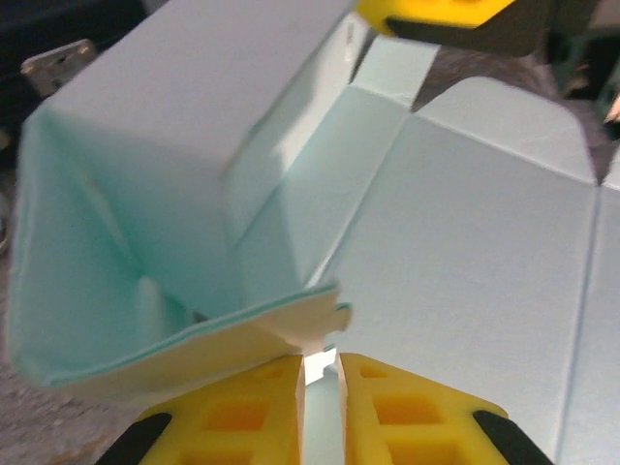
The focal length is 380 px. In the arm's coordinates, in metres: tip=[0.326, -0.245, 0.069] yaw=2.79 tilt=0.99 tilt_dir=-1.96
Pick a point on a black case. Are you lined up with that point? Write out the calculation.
Black case: at (35, 26)
Where the gripper would land if it went straight down: (311, 403)
Error right in the picture ≈ -0.103 m
Error up in the picture ≈ 0.115 m
Picture right, in the arm's axes = (cos(yaw), sin(yaw)) = (cos(2.79), sin(2.79)) = (-0.939, 0.344)
Picture up, in the arm's axes = (-sin(yaw), cos(yaw)) = (-0.344, -0.939)
Move = error right · picture right + error up · picture up = -0.103 · (-0.939, 0.344) + 0.115 · (-0.344, -0.939) = (0.057, -0.143) m
Target = tip + move = (0.326, -0.245) + (0.057, -0.143) = (0.383, -0.388) m
Distance to move = √(0.057² + (-0.143)²) = 0.154 m
Lined up (within 0.02 m)? 0.154 ≥ 0.02, so no
